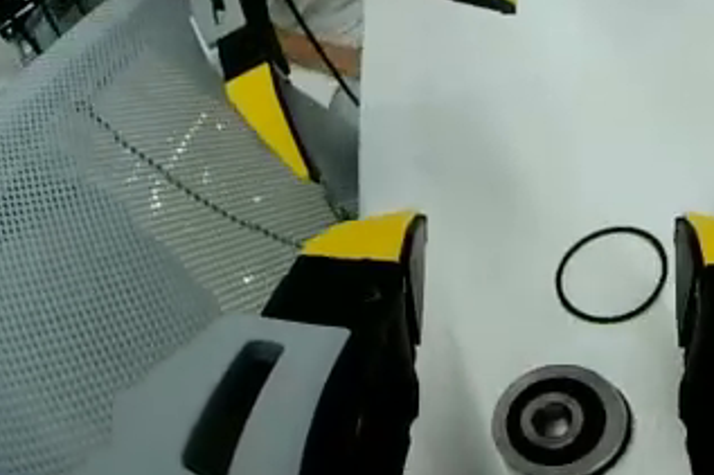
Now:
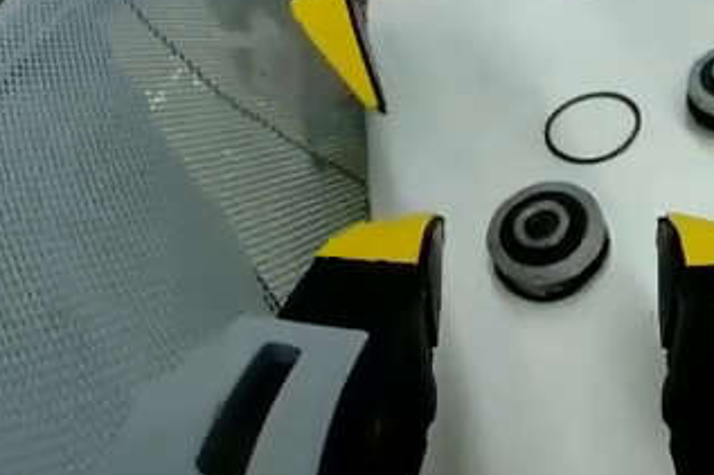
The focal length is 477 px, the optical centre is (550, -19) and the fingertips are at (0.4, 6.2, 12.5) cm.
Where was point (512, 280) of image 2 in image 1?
[524, 471]
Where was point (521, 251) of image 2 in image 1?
[531, 449]
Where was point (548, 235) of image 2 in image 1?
[561, 433]
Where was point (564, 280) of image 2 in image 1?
out of view
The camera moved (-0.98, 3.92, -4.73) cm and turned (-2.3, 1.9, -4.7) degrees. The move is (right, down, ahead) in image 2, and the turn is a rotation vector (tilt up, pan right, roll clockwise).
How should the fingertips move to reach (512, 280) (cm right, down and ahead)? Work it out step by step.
Match in image 1: (524, 471)
Lens distortion: too large to triangulate
Estimated depth: about 13.3 cm
Right of the camera: about -1.2 cm
Down from the camera: about 9.7 cm
From the fingertips = (right, down, depth) - fingertips = (-1.2, 9.7, 13.3) - (0.4, 6.2, 12.5) = (-1.6, 3.5, 0.8) cm
Between the fingers? no
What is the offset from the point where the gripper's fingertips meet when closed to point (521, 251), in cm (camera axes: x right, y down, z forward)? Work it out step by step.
Match in image 1: (531, 449)
Lens distortion: too large to triangulate
Estimated depth: about 13.7 cm
Right of the camera: about -0.9 cm
Down from the camera: about 8.8 cm
From the fingertips = (right, down, depth) - fingertips = (-0.9, 8.8, 13.7) - (0.4, 6.2, 12.5) = (-1.3, 2.6, 1.2) cm
Between the fingers? no
